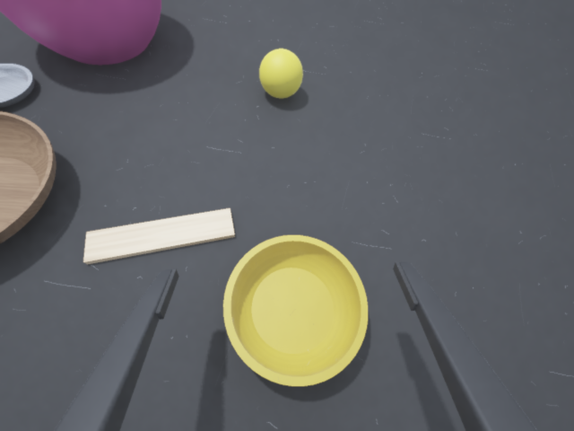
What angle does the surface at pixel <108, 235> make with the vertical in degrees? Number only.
90
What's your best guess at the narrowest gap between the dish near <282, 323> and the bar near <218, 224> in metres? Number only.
0.027
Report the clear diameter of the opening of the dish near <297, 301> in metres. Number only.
0.078
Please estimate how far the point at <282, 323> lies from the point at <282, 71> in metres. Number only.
0.214
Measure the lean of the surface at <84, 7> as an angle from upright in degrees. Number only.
4
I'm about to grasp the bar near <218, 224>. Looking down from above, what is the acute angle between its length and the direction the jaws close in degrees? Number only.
12
